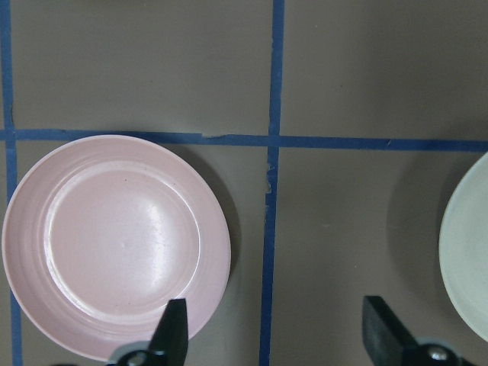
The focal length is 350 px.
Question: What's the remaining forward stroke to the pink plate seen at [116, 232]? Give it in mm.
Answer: 169 mm

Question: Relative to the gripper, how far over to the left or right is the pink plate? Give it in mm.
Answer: left by 135 mm

